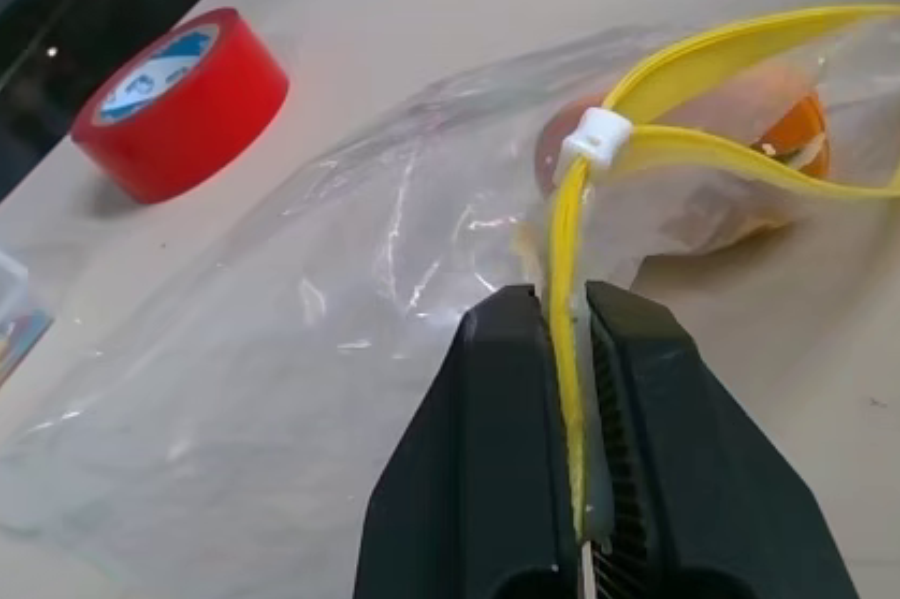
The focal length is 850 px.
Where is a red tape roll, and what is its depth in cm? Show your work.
Location: (181, 110)
Endpoints: (106, 172), (261, 44)
Apparent size = sqrt((261 - 106)**2 + (172 - 44)**2) = 201 px
True size ~ 10.1 cm
Depth = focal length * true size / apparent size = 850 * 10.1 / 201 = 42.7 cm
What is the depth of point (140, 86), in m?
0.439
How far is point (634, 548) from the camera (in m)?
0.064
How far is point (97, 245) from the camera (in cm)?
43.0
